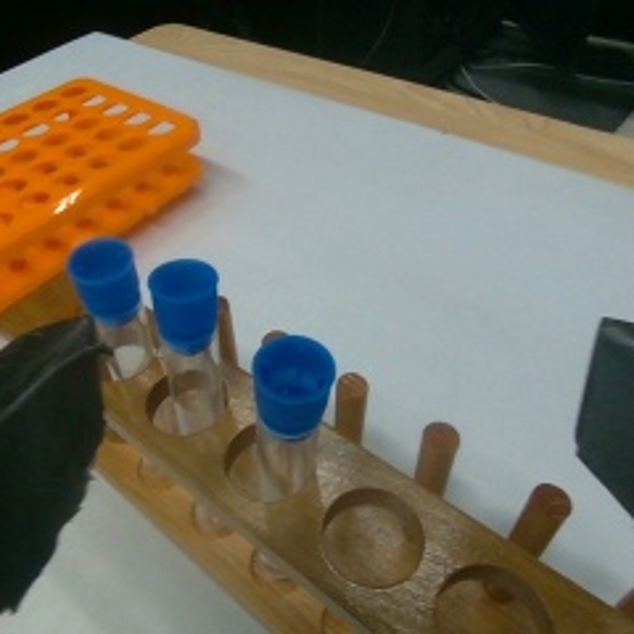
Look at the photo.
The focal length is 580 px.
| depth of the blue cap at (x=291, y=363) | 5 inches |
